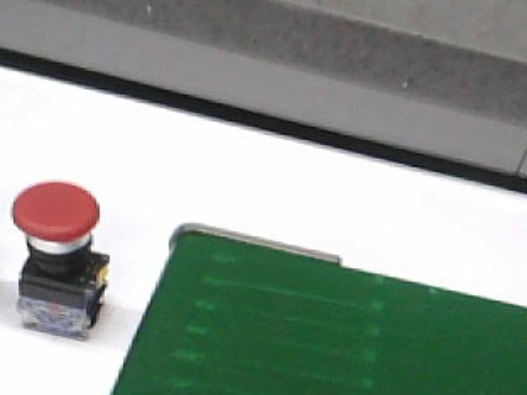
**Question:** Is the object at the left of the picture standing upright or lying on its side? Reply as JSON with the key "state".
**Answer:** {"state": "upright"}

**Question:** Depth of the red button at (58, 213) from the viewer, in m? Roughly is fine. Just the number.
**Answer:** 0.38

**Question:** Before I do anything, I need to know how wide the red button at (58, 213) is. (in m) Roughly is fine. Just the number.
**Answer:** 0.04

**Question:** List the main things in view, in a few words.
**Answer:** Red push button, green panel, white tabletop

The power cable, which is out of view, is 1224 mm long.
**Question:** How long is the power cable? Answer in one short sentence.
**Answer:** The power cable is 1224 mm long.

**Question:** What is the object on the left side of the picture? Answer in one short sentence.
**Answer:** It is a red mushroom-shaped push button.

